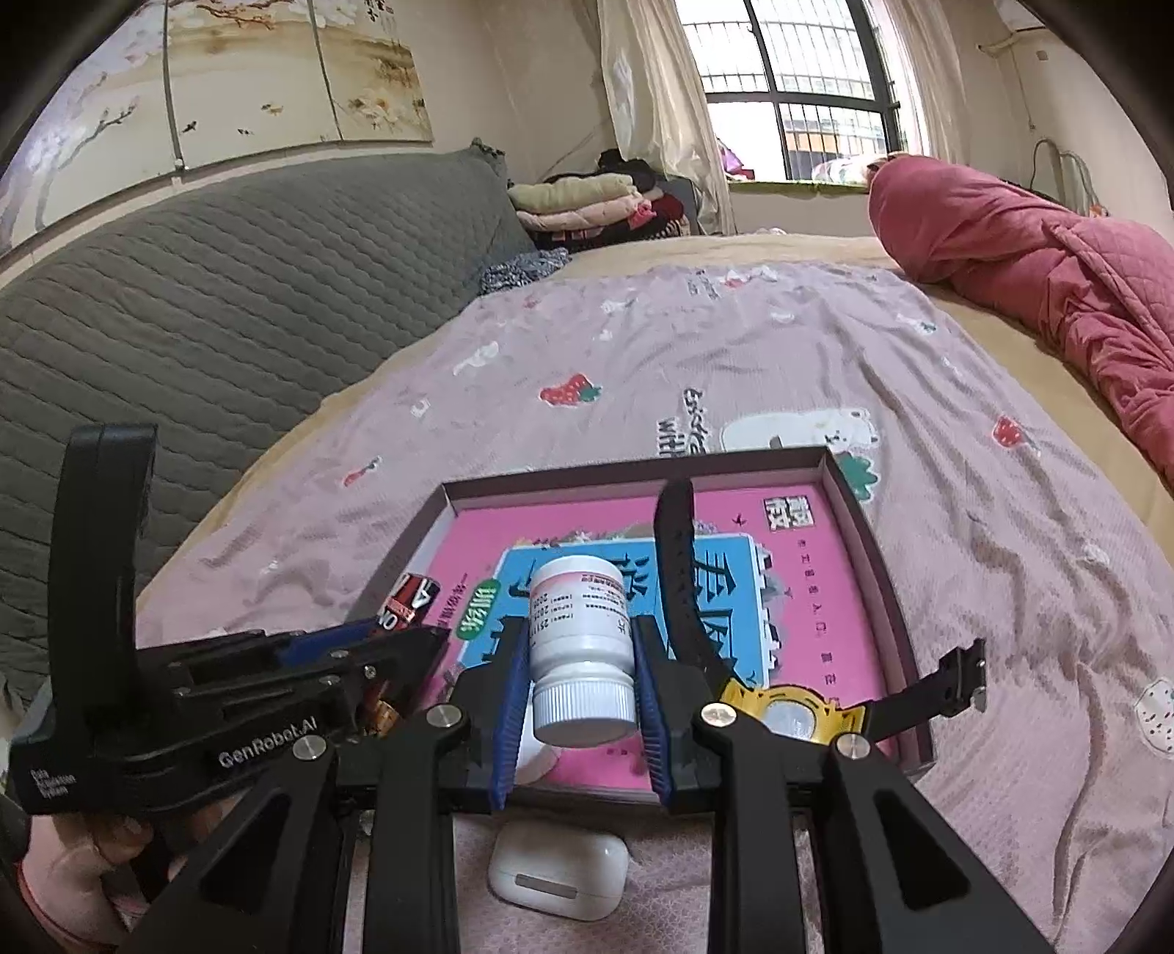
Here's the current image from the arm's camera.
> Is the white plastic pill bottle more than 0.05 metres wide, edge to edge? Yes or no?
No.
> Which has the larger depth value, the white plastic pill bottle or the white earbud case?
The white earbud case.
